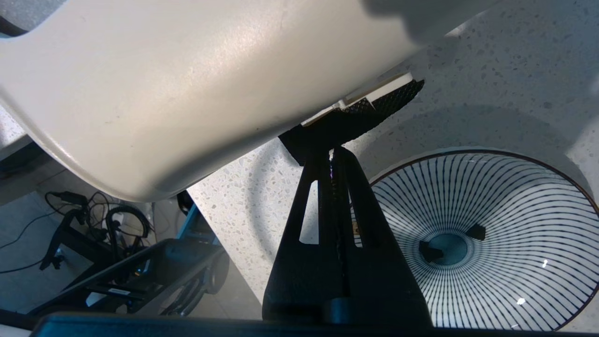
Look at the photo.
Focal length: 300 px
<question>In this photo, does pixel 104,109 lie less than 4 cm from the point the shot was taken from? Answer yes or no.</question>
<answer>no</answer>
<question>Is pixel 135,232 or pixel 186,139 the nearer one?</question>
<answer>pixel 186,139</answer>
<question>Does pixel 387,176 appear closer to the camera than pixel 152,274 in this picture? Answer yes or no.</question>
<answer>yes</answer>
